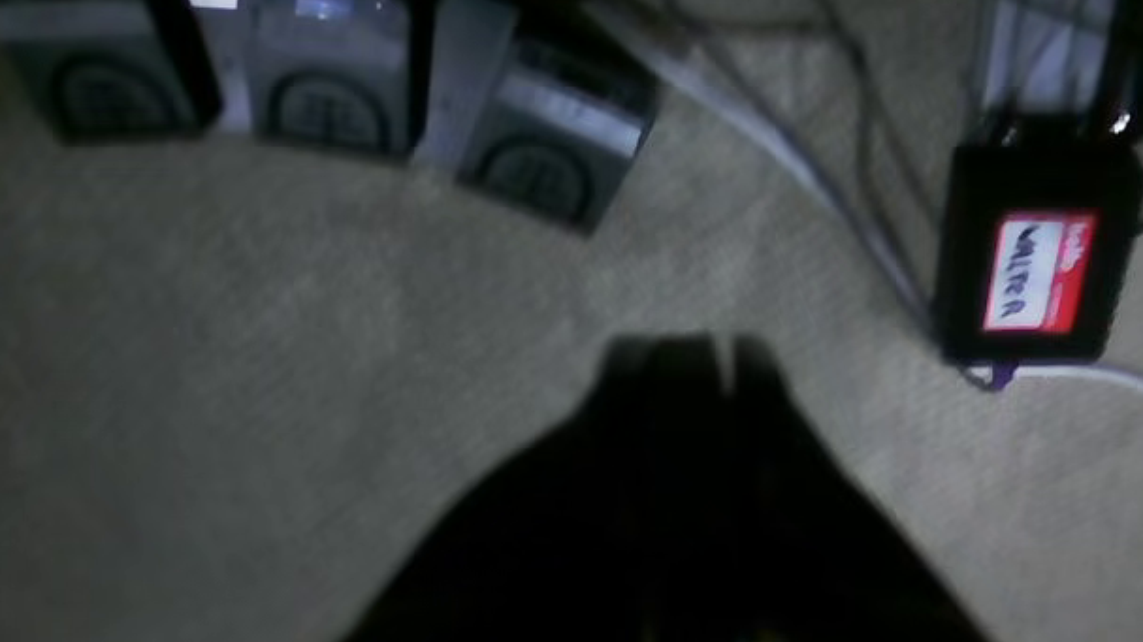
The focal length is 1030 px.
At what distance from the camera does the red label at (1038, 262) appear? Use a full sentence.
In camera coordinates, the red label at (1038, 262) has a depth of 52.9 cm.

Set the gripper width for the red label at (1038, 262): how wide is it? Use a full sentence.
The red label at (1038, 262) is roughly 5.1 cm across.

